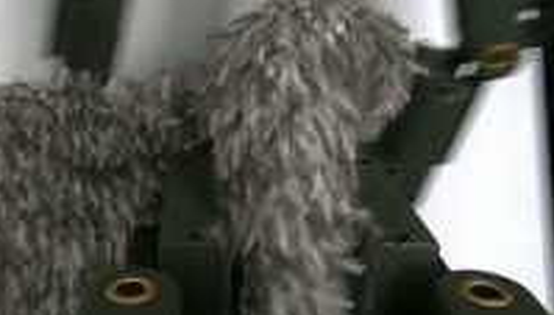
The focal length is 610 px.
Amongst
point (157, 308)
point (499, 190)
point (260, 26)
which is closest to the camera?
point (157, 308)

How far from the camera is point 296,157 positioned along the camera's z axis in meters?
0.077

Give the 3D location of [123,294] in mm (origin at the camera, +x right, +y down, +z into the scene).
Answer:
(-18, 16, 68)

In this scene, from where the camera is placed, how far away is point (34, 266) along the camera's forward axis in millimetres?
92

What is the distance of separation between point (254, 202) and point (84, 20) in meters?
0.067

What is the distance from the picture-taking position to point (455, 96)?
0.421ft

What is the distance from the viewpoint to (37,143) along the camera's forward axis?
0.092 meters

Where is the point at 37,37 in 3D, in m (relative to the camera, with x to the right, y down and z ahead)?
(-0.067, -0.034, 0.163)

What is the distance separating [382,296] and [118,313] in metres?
0.031

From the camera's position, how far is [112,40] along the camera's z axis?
0.126m

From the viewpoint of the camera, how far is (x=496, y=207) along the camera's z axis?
0.574ft

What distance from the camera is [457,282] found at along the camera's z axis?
0.072 meters

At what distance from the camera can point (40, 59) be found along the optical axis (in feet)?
0.532

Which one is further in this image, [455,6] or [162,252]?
[455,6]

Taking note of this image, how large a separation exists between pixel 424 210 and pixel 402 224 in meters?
0.097

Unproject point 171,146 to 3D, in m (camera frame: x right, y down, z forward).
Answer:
(-0.017, -0.002, 0.095)

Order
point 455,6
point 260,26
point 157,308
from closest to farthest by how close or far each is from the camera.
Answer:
point 157,308 < point 260,26 < point 455,6

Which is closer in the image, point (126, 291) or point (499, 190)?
point (126, 291)

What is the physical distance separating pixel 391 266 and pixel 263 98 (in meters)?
0.026

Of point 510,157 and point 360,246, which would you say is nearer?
point 360,246

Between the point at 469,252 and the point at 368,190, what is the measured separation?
96mm

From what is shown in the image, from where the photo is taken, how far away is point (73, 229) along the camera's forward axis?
0.306 feet
